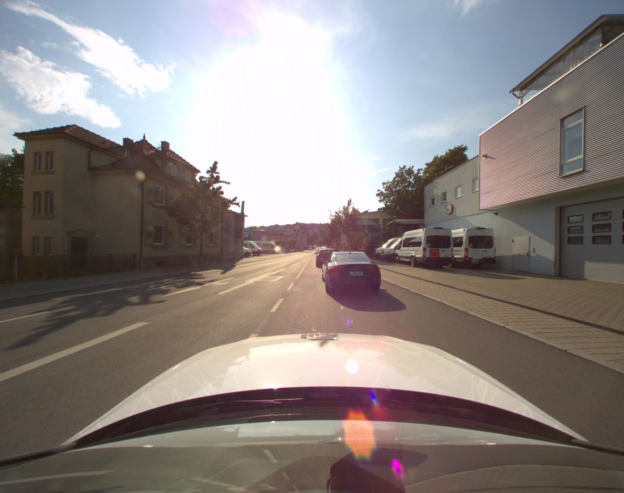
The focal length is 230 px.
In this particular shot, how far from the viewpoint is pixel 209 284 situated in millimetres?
10065

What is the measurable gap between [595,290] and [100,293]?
16.8m

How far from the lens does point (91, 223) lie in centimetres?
1573

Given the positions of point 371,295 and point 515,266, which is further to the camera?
point 515,266

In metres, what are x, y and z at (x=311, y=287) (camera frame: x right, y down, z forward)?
(-0.19, 1.57, 8.78)

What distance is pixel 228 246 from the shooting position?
26524mm

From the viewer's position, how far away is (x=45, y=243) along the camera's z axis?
47.4ft

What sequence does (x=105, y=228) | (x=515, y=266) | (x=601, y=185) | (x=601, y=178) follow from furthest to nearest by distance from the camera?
(x=105, y=228)
(x=515, y=266)
(x=601, y=185)
(x=601, y=178)

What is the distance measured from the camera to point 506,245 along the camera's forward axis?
15020 mm

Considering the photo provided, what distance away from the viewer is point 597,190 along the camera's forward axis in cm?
1007

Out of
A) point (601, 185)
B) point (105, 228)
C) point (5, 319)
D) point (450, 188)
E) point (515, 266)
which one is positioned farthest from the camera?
point (450, 188)

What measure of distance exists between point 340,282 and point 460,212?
59.2 ft

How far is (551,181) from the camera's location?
11034mm

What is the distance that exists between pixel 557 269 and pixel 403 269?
24.2ft

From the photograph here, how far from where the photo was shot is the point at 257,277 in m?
12.3

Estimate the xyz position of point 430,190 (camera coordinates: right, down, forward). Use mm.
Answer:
(12624, -6010, 25886)

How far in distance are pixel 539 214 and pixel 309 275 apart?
1302cm

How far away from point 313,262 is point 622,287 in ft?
59.2

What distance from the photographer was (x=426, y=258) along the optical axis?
15202mm

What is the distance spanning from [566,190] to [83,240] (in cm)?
2735

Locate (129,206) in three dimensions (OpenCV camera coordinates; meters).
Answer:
(-12.36, -2.53, 15.44)

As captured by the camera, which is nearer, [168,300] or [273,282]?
[168,300]

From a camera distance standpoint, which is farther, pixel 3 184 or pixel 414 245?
pixel 3 184
